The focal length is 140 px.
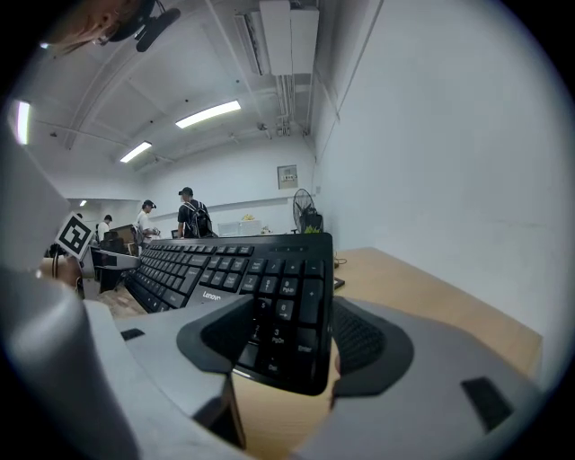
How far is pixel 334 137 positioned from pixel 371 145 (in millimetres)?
864

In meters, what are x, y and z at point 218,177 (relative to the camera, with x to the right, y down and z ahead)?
(-1.773, -1.330, 3.160)

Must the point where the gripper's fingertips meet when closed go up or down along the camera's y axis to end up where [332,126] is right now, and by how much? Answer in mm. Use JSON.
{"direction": "up", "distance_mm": 1324}

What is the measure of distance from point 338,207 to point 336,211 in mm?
117

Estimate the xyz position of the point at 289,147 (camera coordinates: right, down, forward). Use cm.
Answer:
(4.8, -193.3, 295.1)

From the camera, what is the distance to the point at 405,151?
1.551 feet

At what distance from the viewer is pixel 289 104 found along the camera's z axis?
6.437 ft

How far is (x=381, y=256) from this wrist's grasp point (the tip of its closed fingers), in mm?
631

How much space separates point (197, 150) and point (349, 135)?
3829 mm

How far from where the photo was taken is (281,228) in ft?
10.660

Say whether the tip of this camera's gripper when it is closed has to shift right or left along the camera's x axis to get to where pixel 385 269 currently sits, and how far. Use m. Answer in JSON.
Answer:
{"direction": "right", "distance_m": 0.361}

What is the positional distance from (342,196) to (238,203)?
8.420 ft

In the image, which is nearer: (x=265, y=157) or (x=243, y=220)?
(x=243, y=220)

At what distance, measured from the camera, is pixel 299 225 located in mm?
2279

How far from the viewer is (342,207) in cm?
151.7

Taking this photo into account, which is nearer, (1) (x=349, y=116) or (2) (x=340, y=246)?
(1) (x=349, y=116)

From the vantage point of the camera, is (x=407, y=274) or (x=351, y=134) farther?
(x=351, y=134)

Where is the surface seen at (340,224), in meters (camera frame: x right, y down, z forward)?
(0.666, -0.061, 1.636)

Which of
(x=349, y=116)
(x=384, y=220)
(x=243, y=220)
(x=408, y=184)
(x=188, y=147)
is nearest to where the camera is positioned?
(x=408, y=184)

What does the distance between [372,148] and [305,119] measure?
248.0 centimetres

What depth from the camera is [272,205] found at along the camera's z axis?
3178mm

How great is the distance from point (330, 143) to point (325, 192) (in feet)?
2.776

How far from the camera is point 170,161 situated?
296.2 cm

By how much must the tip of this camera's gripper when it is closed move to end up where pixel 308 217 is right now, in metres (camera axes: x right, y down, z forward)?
(0.326, -0.224, 1.945)

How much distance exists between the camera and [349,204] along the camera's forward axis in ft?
4.299

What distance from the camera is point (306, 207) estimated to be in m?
2.008

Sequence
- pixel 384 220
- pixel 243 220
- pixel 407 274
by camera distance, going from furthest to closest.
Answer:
pixel 243 220
pixel 384 220
pixel 407 274
